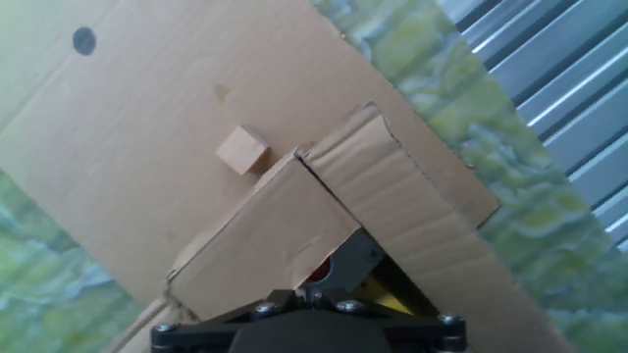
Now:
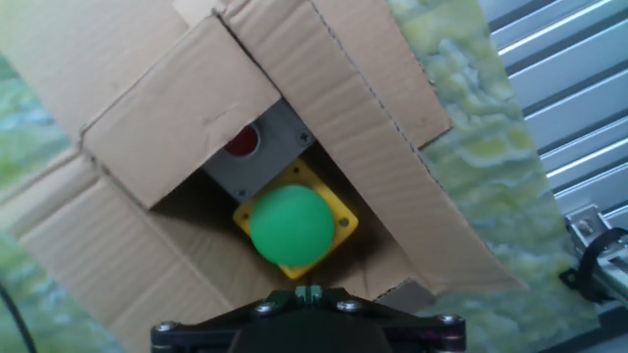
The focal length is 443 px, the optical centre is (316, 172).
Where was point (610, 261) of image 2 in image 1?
out of view
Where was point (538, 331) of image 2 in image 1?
out of view
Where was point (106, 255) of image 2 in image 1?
out of view
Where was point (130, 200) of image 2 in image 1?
out of view
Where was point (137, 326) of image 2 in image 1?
out of view
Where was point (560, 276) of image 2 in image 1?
out of view
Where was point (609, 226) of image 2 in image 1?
out of view
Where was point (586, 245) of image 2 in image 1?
out of view
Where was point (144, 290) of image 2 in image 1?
out of view
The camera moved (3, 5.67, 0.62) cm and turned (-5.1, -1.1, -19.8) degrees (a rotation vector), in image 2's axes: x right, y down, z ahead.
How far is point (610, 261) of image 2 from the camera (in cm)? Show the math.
Match in image 1: out of view, so can't triangulate
Depth ≈ 36.8 cm
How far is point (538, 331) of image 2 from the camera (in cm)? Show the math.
Match in image 1: out of view, so can't triangulate
Depth ≈ 42.6 cm
